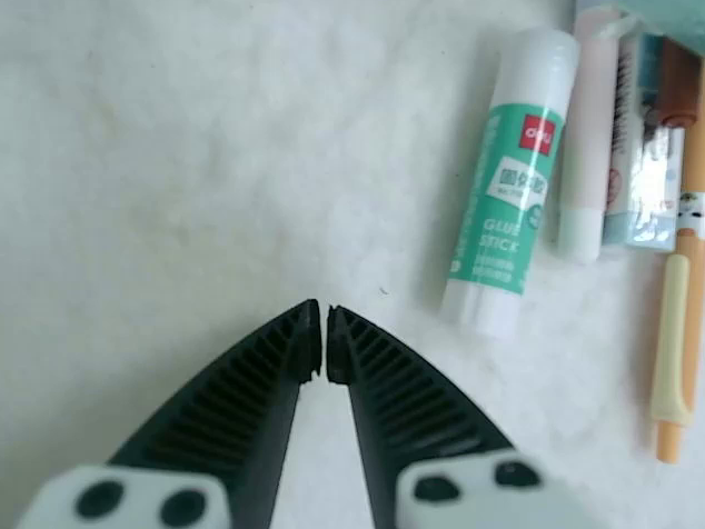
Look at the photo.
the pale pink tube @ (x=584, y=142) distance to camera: 185 millimetres
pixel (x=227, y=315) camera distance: 165 millimetres
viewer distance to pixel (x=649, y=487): 193 millimetres
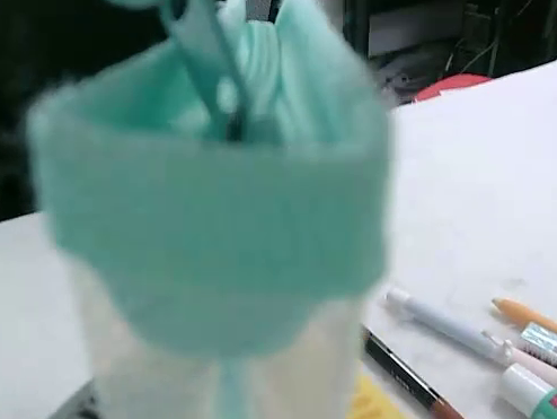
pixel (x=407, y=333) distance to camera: 313 millimetres
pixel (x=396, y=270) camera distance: 360 millimetres
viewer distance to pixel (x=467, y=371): 288 millimetres
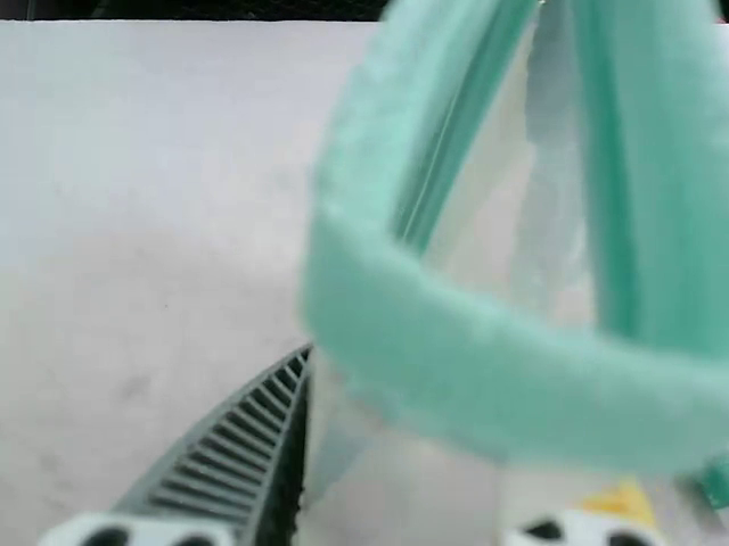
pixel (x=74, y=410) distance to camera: 227 millimetres
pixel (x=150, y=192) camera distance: 298 millimetres
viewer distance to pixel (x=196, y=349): 249 millimetres
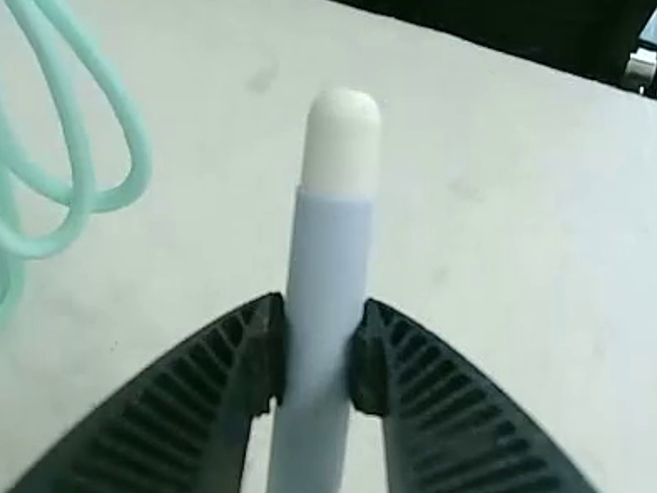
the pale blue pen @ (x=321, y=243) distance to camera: 125 millimetres
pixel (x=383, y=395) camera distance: 119 millimetres
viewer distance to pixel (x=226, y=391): 104 millimetres
